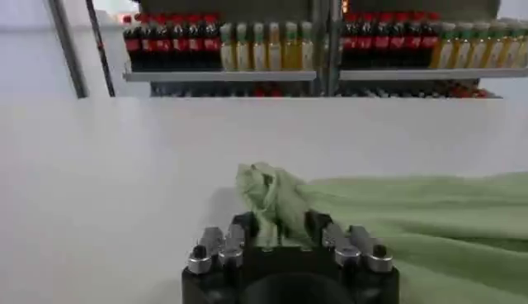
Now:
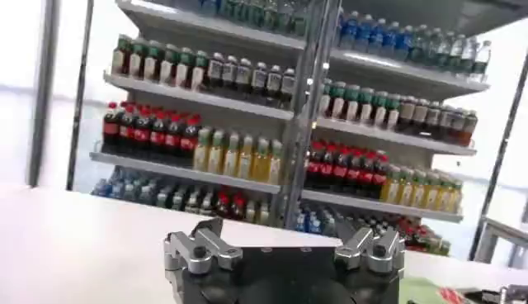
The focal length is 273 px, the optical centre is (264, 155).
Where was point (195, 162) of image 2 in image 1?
[223, 63]
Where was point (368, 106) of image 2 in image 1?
out of view
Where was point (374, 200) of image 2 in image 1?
[423, 68]
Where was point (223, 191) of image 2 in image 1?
[258, 89]
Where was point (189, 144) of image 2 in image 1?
[213, 44]
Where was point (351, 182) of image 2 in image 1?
[394, 52]
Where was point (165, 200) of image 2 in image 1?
hidden
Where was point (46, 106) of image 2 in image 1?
[69, 39]
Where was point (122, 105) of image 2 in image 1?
[137, 18]
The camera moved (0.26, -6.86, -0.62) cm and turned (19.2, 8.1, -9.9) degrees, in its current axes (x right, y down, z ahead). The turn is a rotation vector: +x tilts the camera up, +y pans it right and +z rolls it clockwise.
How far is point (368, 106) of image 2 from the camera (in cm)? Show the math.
Match in image 1: out of view, so can't triangulate
Depth by eye ≈ 136.8 cm
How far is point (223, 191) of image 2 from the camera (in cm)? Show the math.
Match in image 1: (258, 89)
Lens distortion: small
With the camera's turn undone = (258, 89) rotated by (-19.2, -8.1, 9.9) degrees = (223, 178)
Shift in y = 178 - 191 = -13 px
Pixels from centre = 178 - 155 = 23 px
Depth = (focal length × move down - pixels from centre × move ahead) / shift = (273 × (-6.86) - 23 × (-0.62)) / (-13) = (-1872.78 - (-14.26)) / (-13) = -1858.52 / (-13) = 143.0 cm
